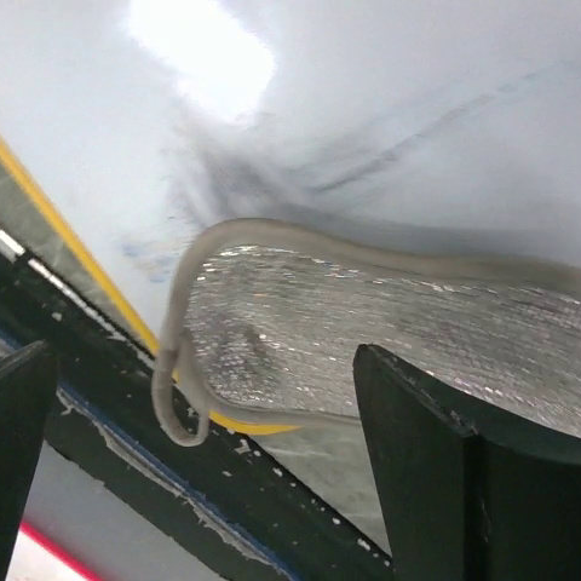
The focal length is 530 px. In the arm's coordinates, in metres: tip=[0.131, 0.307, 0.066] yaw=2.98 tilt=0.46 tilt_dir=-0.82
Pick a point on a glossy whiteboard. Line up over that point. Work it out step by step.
Glossy whiteboard: pixel (437, 126)
Going straight down, the gripper lands at: (261, 272)
Offset right in the picture ≈ 0.048 m
Offset up in the picture ≈ 0.054 m
Picture right, in the arm's axes = (cos(yaw), sin(yaw)) = (cos(2.98), sin(2.98)) = (-0.987, 0.161)
Picture up, in the arm's axes = (-sin(yaw), cos(yaw)) = (-0.161, -0.987)
Move = offset right × picture right + offset up × picture up = 0.048 × (-0.987, 0.161) + 0.054 × (-0.161, -0.987) = (-0.056, -0.046) m
Target = tip + move = (0.131, 0.307) + (-0.056, -0.046) = (0.075, 0.261) m
Length of the move = √((-0.056)² + (-0.046)²) = 0.072 m
Lined up to begin with (within 0.02 m)? 0.072 ≥ 0.02, so no
